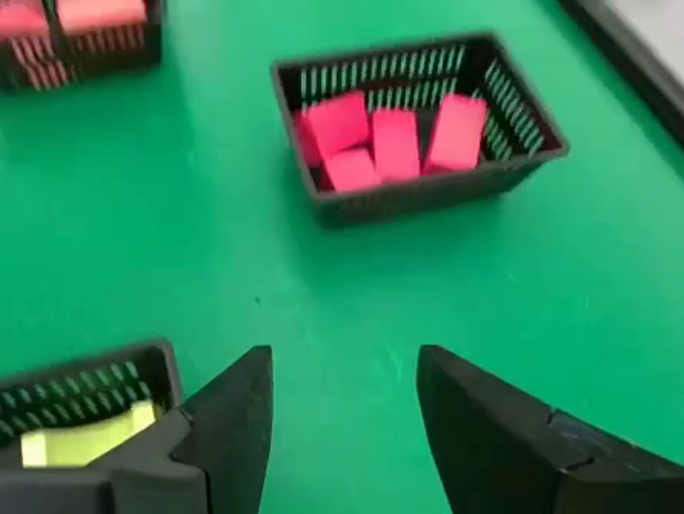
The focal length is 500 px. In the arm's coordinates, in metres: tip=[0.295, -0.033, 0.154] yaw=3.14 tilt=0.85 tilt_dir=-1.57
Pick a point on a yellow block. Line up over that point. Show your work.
Yellow block: at (68, 447)
Where the gripper would land: (321, 463)
Gap right in the picture ~ -0.113 m
Gap up in the picture ~ 0.003 m
Picture right, in the arm's axes = (cos(yaw), sin(yaw)) = (cos(3.14), sin(3.14)) = (-1.000, 0.002)
Picture up, in the arm's axes = (-sin(yaw), cos(yaw)) = (-0.002, -1.000)
Move = gap right * picture right + gap up * picture up = -0.113 * (-1.000, 0.002) + 0.003 * (-0.002, -1.000) = (0.113, -0.003) m
Goal = tip + move = (0.295, -0.033) + (0.113, -0.003) = (0.408, -0.036) m
Distance to move = sqrt(0.113**2 + (-0.003)**2) = 0.113 m
Lined up before the move (within 0.02 m)? 0.113 >= 0.02, so no
